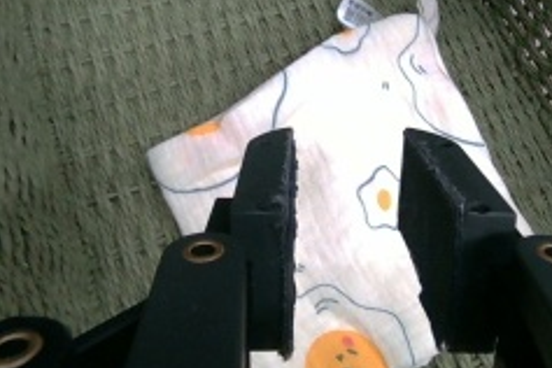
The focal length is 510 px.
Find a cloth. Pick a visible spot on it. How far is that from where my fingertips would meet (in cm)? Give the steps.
Where the fingertips would meet: at (351, 168), depth: about 11.2 cm
Cloth: at (369, 87), depth: about 24.5 cm
Ahead = object depth - fingertip depth = 24.5 - 11.2 = 13.3 cm
Right of the fingertips: about 2.1 cm
Down from the fingertips: about -3.2 cm
Straight-line distance = sqrt(ahead^2 + right^2 + down^2) = sqrt(13.3^2 + 2.1^2 + (-3.2)^2) = 13.8 cm
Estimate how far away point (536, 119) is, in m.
0.280
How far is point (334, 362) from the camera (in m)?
0.209
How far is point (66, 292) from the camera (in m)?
0.193
